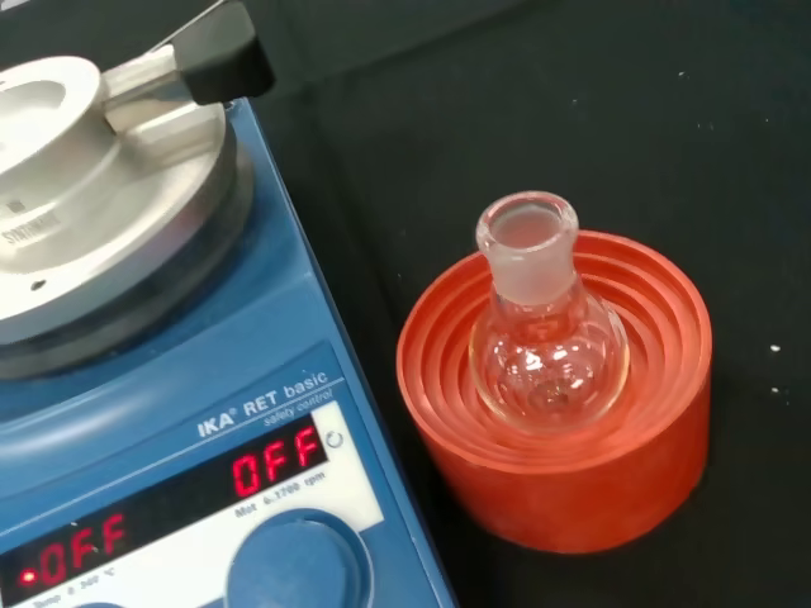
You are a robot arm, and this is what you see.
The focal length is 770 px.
> Compute the norm of the vector from the red ribbed stand at (556, 469) to the blue hotplate stirrer at (176, 417). [centimeters]
11.7
> Hey, how wide's the round-bottom flask at (544, 333) in centimeters?
3.9
> In the real world, how long is the round-bottom flask at (544, 333) in centimeters?
7.1
